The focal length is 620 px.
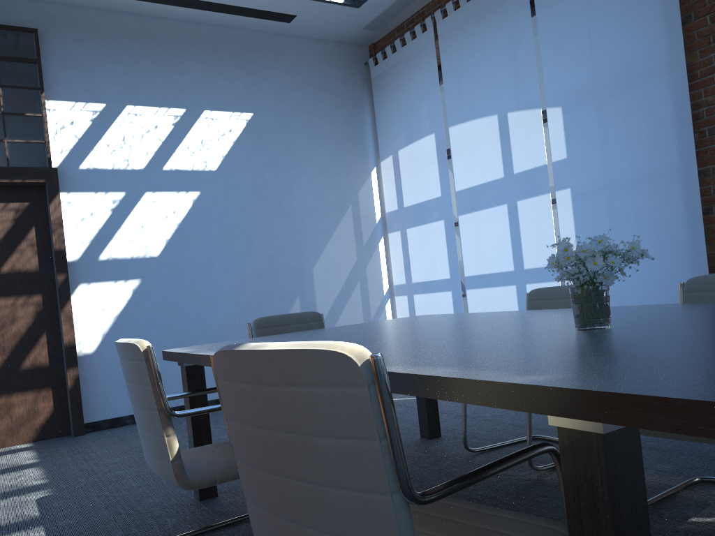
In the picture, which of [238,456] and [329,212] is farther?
[329,212]

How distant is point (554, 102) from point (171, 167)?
3686mm

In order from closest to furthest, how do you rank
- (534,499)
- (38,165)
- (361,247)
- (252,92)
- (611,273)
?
(611,273), (534,499), (38,165), (252,92), (361,247)

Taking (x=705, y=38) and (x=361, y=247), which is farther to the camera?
(x=361, y=247)

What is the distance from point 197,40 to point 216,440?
4.16 m

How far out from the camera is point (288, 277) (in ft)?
22.4

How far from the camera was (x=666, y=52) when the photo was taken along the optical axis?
431cm

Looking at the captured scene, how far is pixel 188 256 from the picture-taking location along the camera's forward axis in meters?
6.26

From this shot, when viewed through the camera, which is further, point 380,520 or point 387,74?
point 387,74

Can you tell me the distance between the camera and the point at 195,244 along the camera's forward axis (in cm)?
630

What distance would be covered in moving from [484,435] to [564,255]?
239 cm

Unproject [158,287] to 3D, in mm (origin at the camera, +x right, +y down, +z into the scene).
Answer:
(-1955, -47, 6089)

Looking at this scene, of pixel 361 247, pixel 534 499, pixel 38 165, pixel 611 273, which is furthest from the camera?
pixel 361 247

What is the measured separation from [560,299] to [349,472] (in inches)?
110

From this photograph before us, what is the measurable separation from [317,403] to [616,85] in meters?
4.44

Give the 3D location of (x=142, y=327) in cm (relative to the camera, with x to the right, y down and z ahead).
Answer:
(-208, 34, 599)

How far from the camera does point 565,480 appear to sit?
3.73 feet

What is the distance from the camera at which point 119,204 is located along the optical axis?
19.5 ft

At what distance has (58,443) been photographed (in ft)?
17.5

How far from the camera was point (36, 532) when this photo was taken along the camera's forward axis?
3060mm

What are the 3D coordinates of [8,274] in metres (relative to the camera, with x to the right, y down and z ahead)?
(-3.09, -0.16, 5.48)

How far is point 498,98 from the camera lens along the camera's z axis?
569cm

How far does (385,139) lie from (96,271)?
3530 millimetres
